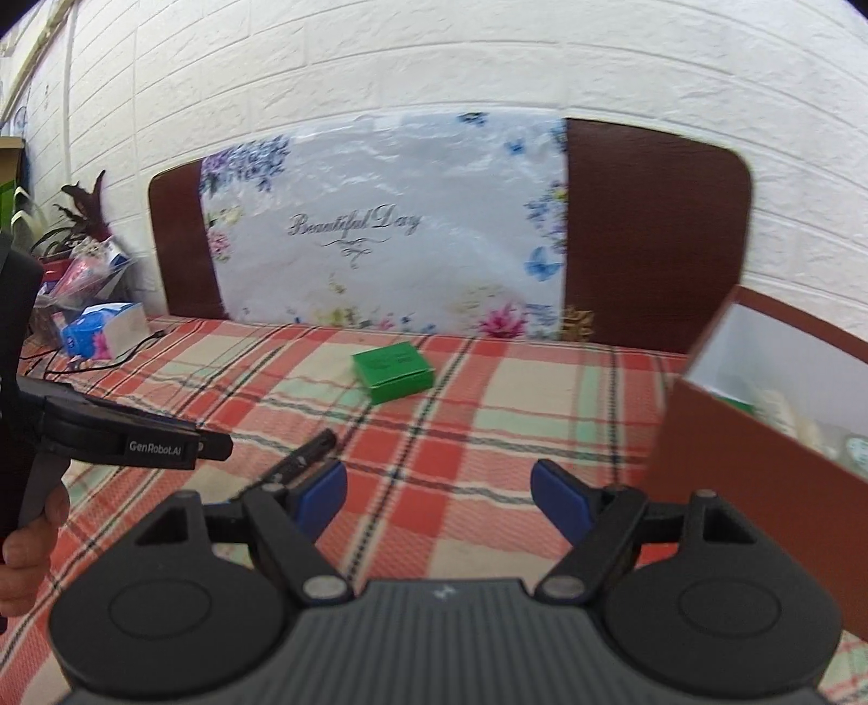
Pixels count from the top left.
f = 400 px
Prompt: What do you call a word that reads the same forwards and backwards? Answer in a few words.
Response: It's a palindrome.

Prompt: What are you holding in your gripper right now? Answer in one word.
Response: Nothing

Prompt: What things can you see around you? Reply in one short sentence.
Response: I can see a small box, a checked cloth, a brown bin with things inside, a potted plant, a covered headboard and a hand with another gripper.

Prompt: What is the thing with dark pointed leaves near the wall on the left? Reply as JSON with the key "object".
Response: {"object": "plant"}

Prompt: What's the actual width across the green box at 394,372, in metres? Round it. Answer in a sentence.
Response: The width across the green box at 394,372 works out to 0.06 meters.

